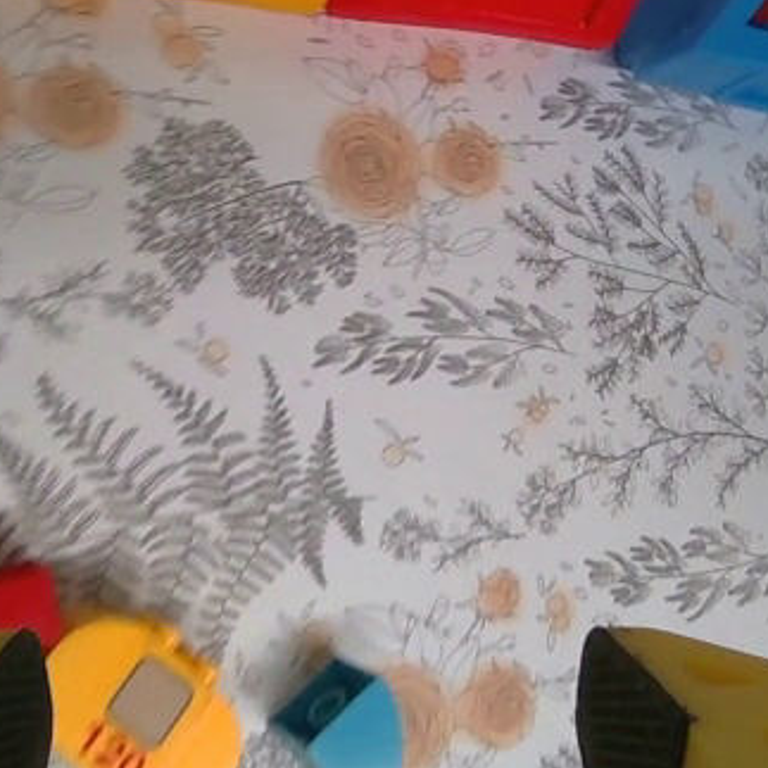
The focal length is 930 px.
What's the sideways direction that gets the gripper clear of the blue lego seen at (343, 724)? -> left
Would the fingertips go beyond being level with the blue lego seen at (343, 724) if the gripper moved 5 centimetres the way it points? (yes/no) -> no
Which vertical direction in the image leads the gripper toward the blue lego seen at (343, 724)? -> down
